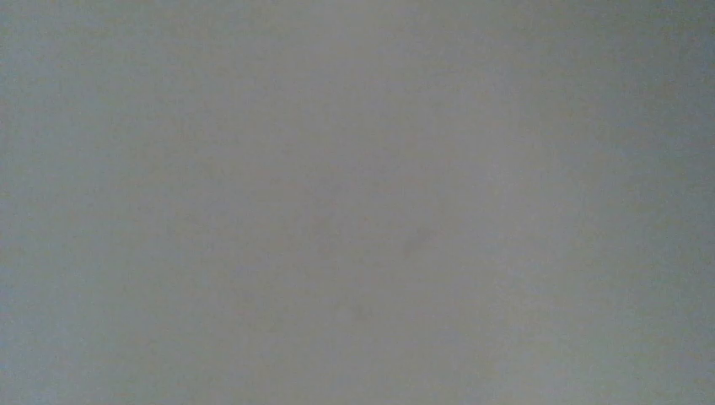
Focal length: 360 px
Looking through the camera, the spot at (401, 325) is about 2.5 cm away.
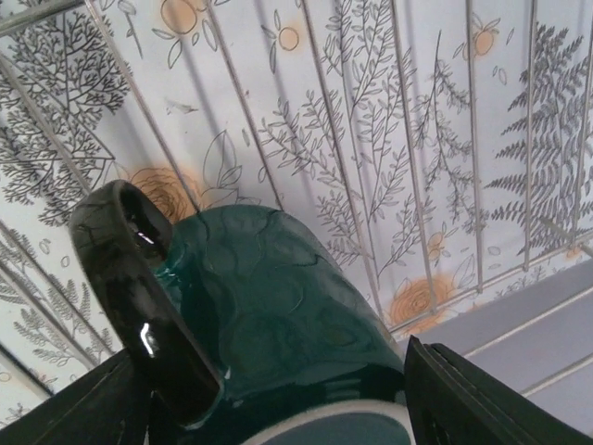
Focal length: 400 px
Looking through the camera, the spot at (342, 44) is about 16.6 cm away.
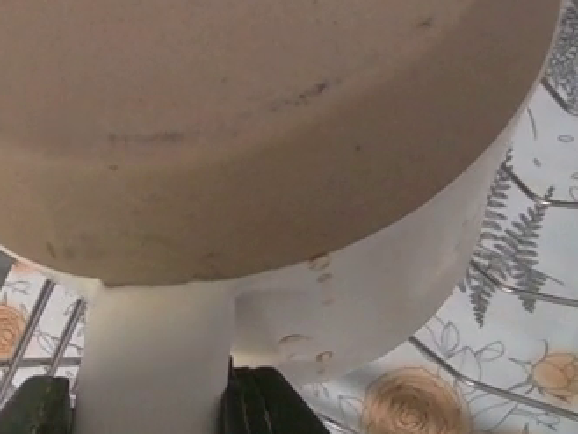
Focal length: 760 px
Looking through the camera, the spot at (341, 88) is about 7.3 cm away.
